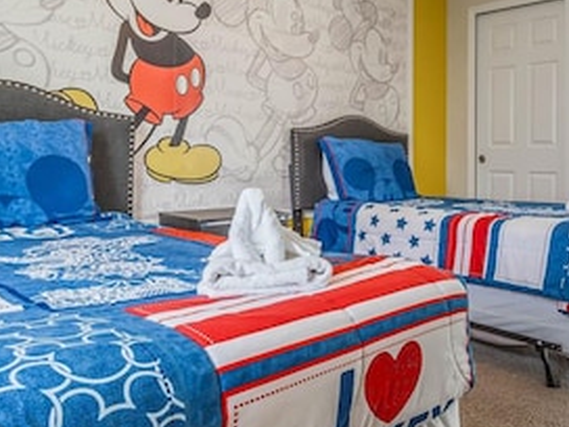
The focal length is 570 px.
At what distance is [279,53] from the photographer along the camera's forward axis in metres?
3.66

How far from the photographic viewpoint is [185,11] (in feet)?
10.5

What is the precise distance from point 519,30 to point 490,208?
2.02 metres

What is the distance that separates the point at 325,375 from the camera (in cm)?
107

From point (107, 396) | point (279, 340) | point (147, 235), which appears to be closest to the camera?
point (107, 396)

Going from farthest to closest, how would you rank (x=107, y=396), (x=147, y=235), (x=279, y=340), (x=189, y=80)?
(x=189, y=80) > (x=147, y=235) > (x=279, y=340) > (x=107, y=396)

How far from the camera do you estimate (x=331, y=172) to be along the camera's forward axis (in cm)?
365

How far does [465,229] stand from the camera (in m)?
2.69

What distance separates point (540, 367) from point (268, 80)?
226 centimetres

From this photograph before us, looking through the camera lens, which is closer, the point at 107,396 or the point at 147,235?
the point at 107,396

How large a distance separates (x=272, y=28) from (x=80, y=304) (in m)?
2.79

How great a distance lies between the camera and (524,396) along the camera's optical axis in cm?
227

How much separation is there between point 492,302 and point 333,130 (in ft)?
5.80

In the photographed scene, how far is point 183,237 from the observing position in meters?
2.17

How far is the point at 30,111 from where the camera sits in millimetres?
2695

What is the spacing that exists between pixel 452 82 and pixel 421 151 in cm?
70

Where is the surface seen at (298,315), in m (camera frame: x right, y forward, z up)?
(0.03, 1.10, -0.19)

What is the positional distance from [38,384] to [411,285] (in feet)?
2.68

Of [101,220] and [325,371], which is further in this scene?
[101,220]

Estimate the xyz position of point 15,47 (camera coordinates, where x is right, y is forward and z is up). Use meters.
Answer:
(-1.19, 2.74, 0.77)

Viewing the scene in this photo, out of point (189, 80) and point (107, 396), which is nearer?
point (107, 396)

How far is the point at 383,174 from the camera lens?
3717 mm

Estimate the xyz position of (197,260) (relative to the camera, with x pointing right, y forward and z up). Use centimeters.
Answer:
(-23, 169, -12)
